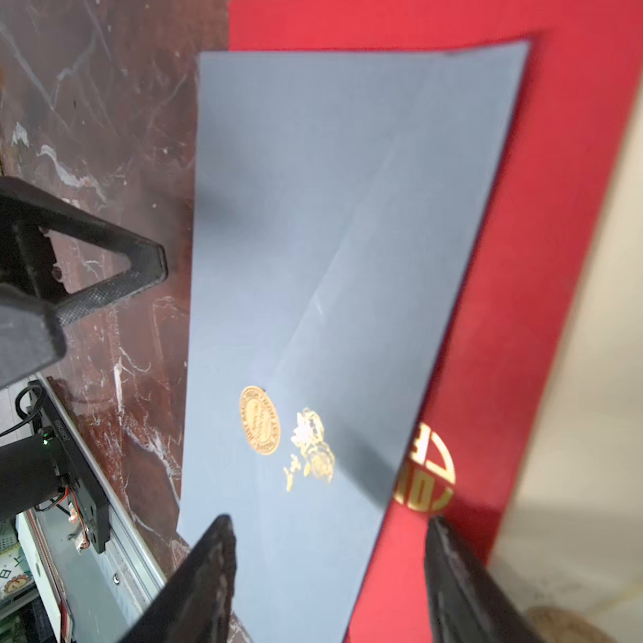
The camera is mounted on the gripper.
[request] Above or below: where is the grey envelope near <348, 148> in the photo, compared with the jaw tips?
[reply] Above
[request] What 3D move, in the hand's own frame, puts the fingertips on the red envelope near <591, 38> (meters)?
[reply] right by 0.042, up by 0.100 and forward by 0.010
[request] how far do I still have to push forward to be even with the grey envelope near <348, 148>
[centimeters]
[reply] 3.9
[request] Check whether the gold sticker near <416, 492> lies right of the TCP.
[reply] Yep
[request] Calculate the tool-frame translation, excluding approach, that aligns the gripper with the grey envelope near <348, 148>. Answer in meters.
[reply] right by 0.004 and up by 0.084
